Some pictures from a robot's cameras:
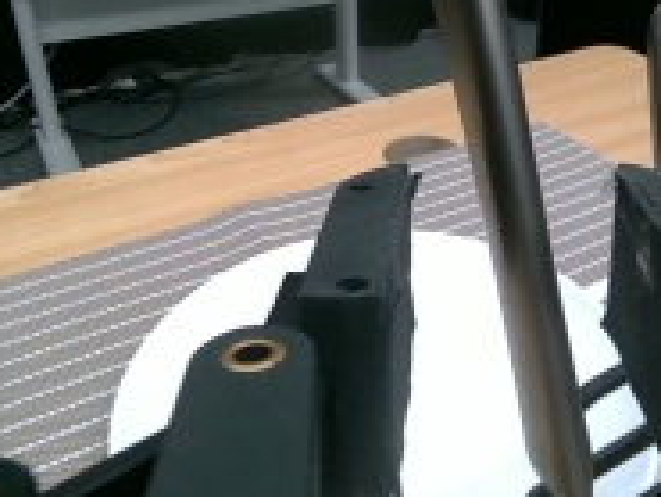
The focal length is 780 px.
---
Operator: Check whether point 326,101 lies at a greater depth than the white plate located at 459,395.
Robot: Yes.
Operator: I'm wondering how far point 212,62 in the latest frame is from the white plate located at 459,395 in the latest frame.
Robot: About 79.9 in.
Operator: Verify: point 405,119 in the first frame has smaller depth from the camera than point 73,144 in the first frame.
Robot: Yes.
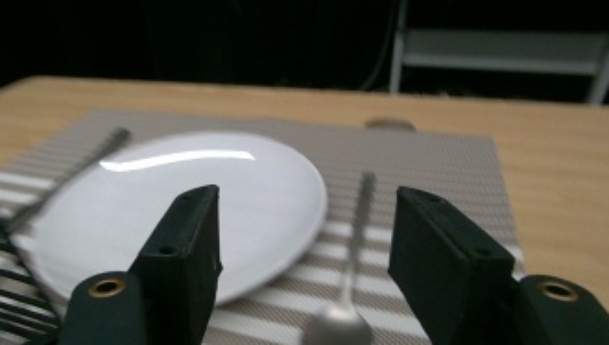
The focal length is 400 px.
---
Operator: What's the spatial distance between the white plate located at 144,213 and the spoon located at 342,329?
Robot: About 6.9 in.
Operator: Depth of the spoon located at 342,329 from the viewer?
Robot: About 7.6 in.
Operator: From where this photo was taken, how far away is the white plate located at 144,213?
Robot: About 11.4 in.
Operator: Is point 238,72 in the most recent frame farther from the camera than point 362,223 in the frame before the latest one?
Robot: Yes.
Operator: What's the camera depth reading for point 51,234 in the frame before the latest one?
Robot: About 16.7 in.
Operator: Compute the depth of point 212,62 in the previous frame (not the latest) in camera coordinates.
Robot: About 87.3 in.
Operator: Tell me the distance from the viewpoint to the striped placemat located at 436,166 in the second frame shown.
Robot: About 13.4 in.
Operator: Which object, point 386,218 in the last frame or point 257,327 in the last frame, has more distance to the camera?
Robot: Point 386,218 in the last frame.
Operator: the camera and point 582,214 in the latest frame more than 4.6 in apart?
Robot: Yes.
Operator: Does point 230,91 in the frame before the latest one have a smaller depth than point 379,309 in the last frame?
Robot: No.
